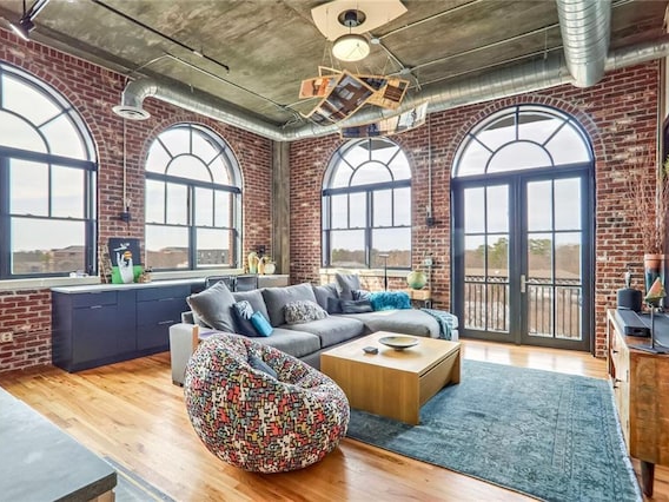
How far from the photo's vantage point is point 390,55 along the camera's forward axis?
179 inches

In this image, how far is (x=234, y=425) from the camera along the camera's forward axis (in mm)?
2065

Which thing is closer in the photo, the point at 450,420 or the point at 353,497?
the point at 353,497

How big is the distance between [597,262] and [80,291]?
5898 millimetres

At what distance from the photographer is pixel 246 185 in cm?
678

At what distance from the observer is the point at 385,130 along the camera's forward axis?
426 centimetres

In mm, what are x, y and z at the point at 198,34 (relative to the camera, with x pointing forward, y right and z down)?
(4057, -1432, -2275)

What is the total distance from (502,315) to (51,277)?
5.72m

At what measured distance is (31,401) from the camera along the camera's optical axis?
10.6 feet

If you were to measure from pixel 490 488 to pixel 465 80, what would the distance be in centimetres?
418

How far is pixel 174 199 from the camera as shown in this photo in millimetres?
5778

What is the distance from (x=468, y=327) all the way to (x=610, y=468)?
11.2 ft

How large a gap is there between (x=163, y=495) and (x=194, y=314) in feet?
5.96

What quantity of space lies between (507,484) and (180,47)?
16.4ft

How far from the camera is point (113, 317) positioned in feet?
14.2

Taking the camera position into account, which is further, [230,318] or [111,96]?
[111,96]

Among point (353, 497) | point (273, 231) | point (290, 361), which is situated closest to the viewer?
point (353, 497)

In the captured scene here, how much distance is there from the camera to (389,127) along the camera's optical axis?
4.25 m

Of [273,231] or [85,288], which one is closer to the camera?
[85,288]

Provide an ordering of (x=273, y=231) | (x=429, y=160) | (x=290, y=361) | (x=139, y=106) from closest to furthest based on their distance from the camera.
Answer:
(x=290, y=361) < (x=139, y=106) < (x=429, y=160) < (x=273, y=231)

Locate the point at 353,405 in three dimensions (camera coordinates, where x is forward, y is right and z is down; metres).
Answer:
(3.06, 0.15, 1.23)

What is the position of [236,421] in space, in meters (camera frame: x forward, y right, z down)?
(2.06, -0.53, 0.91)

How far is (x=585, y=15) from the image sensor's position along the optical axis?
2.84 m
